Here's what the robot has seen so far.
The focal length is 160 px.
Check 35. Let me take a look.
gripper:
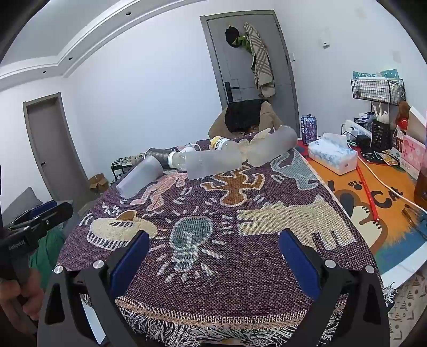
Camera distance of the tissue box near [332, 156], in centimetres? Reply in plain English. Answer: From the viewpoint of this photo, the tissue box near [332, 156] is 33.8 cm away.
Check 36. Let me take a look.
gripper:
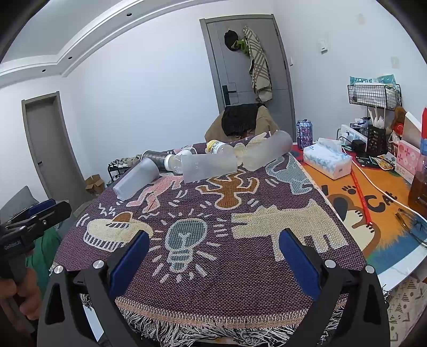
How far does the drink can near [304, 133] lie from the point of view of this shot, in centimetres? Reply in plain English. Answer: From the look of it, the drink can near [304, 133] is 52.1 cm from the camera.
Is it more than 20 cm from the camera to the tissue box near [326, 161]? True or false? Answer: true
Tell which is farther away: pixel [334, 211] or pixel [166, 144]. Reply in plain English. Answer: Looking at pixel [334, 211] and pixel [166, 144], the one further back is pixel [166, 144].
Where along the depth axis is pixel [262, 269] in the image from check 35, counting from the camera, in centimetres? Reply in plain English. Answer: In camera coordinates, pixel [262, 269] in the image from check 35 has a depth of 19.2 cm.
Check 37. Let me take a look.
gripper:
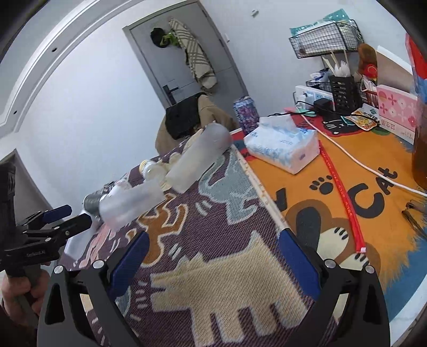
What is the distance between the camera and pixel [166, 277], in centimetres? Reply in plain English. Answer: In this image, the depth of pixel [166, 277] is roughly 20.0 cm.
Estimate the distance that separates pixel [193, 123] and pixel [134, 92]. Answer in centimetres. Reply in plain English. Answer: Measured point to point, pixel [193, 123] and pixel [134, 92] are 104.6 cm apart.
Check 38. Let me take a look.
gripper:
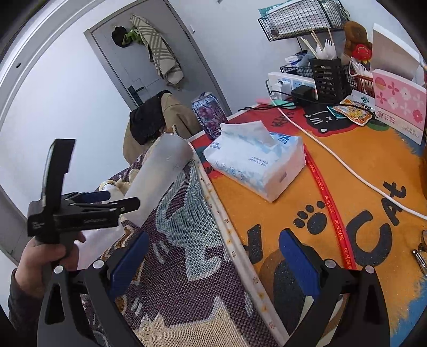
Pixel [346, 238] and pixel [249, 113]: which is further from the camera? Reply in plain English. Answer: Of the pair pixel [346, 238] and pixel [249, 113], the one farther out is pixel [249, 113].
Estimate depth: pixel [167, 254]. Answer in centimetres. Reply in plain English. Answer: From the viewpoint of this photo, pixel [167, 254] is 21.0 cm away.
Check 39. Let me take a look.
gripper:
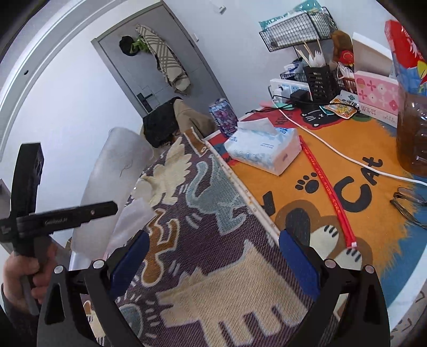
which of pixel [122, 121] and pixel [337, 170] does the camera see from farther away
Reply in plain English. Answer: When pixel [122, 121] and pixel [337, 170] are compared by camera distance, the farther is pixel [122, 121].
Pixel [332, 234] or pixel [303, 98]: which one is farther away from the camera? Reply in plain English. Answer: Measured from the camera, the farther of pixel [332, 234] and pixel [303, 98] is pixel [303, 98].
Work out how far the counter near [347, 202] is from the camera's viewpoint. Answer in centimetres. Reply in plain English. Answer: The camera is separated from the counter near [347, 202] by 17.3 cm.
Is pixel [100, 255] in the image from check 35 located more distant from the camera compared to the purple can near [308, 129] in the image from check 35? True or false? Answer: false
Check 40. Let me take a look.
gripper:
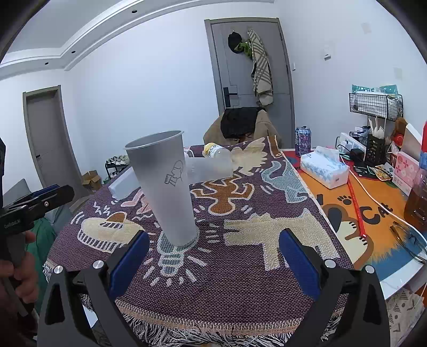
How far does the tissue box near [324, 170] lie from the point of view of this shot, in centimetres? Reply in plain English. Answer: The camera is separated from the tissue box near [324, 170] by 35.6 cm.
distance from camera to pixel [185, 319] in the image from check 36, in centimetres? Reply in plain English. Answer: The range from the camera to pixel [185, 319] in the image from check 36 is 14.9 cm.
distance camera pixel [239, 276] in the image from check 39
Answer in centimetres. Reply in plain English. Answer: Measured from the camera, pixel [239, 276] in the image from check 39 is 18.0 cm away.
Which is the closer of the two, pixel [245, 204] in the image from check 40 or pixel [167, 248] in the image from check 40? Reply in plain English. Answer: Of pixel [245, 204] in the image from check 40 and pixel [167, 248] in the image from check 40, nearest the camera position is pixel [167, 248] in the image from check 40.
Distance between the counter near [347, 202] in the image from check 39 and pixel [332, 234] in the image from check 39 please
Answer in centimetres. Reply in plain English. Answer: The counter near [347, 202] in the image from check 39 and pixel [332, 234] in the image from check 39 are 5.5 cm apart.
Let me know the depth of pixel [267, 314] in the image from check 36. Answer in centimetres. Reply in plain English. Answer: The camera's distance to pixel [267, 314] in the image from check 36 comes out to 13.6 cm.
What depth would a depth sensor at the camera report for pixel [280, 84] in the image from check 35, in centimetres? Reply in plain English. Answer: Looking through the camera, pixel [280, 84] in the image from check 35 is about 149.9 cm away.
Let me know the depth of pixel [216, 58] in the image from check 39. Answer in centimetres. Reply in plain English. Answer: Pixel [216, 58] in the image from check 39 sits 118.1 cm from the camera.
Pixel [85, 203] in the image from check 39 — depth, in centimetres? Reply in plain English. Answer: The z-distance from the camera to pixel [85, 203] in the image from check 39 is 17.5 cm.
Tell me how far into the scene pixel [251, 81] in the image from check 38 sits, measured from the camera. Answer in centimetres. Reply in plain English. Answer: The camera's distance to pixel [251, 81] in the image from check 38 comes out to 94.2 cm.
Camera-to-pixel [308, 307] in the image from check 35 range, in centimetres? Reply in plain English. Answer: Looking through the camera, pixel [308, 307] in the image from check 35 is about 12.2 cm away.
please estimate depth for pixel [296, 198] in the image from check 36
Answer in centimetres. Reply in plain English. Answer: The range from the camera to pixel [296, 198] in the image from check 36 is 31.8 cm.
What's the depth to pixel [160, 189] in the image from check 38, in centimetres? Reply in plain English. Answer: The distance between the lens and pixel [160, 189] in the image from check 38 is 30.7 cm.
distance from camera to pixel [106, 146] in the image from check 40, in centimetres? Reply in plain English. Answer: From the look of it, pixel [106, 146] in the image from check 40 is 201.7 cm from the camera.
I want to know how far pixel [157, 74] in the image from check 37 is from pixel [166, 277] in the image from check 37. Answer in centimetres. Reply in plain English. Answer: Measured in 3D, the distance from pixel [157, 74] in the image from check 37 to pixel [166, 277] in the image from check 37 is 178.6 cm.
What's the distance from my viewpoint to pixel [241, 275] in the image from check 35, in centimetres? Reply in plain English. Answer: Relative to the camera, pixel [241, 275] in the image from check 35 sits at a depth of 19.3 cm.
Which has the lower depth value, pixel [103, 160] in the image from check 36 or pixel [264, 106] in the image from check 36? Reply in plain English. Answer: Comparing pixel [103, 160] in the image from check 36 with pixel [264, 106] in the image from check 36, the nearer to the camera is pixel [264, 106] in the image from check 36.
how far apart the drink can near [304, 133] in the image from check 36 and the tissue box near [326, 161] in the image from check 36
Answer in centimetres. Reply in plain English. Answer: The drink can near [304, 133] in the image from check 36 and the tissue box near [326, 161] in the image from check 36 are 21.6 cm apart.
